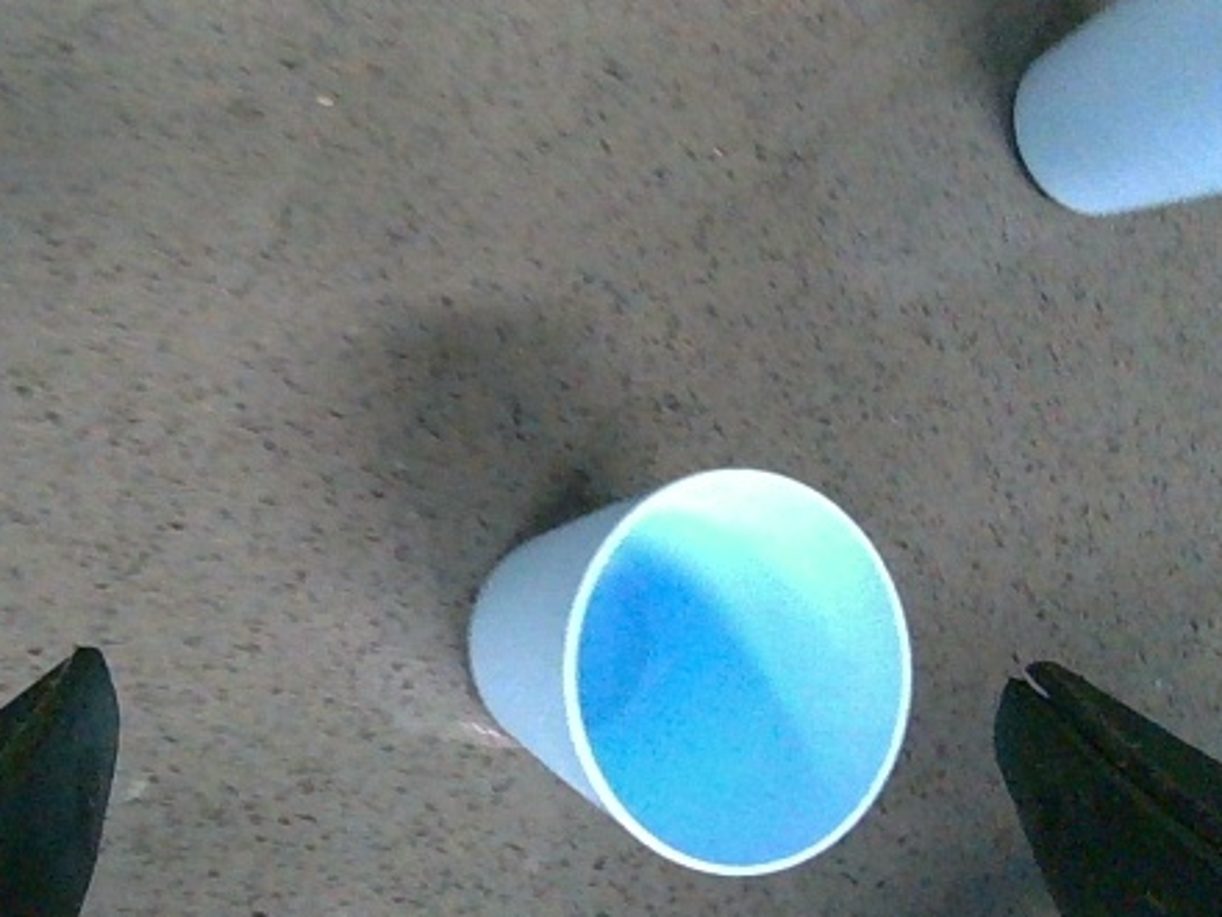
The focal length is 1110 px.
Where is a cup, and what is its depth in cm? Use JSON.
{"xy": [692, 648], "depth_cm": 26.6}
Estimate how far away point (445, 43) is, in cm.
29.6
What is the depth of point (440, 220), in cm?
28.8
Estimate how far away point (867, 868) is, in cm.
29.9
